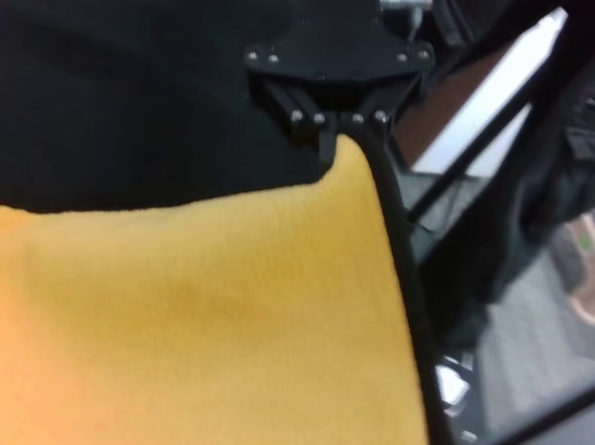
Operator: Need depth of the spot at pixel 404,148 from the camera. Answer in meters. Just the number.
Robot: 1.92
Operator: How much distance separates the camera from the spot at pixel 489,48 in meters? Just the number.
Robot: 1.02
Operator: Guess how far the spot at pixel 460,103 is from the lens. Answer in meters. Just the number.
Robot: 1.72
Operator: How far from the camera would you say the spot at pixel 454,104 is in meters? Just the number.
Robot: 1.74
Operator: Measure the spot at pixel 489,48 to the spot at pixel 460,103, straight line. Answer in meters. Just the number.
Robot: 0.72
